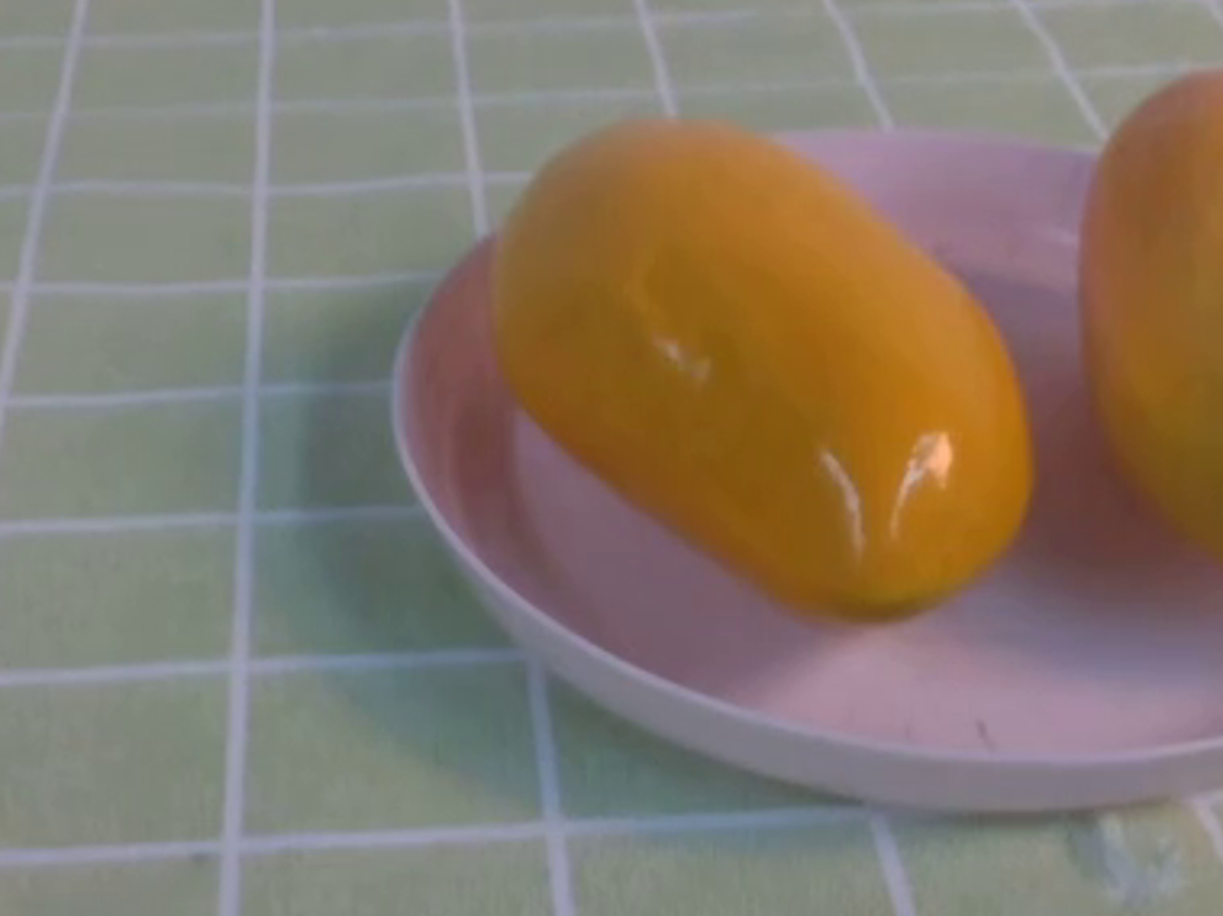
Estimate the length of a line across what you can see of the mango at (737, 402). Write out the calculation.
Actual size: about 6.3 cm
Endpoints: (649, 514), (883, 218)
Size in pixels = sqrt((883 - 649)^2 + (514 - 218)^2) = 377 px
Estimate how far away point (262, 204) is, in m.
0.436
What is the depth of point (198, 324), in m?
0.400
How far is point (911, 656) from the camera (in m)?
0.319
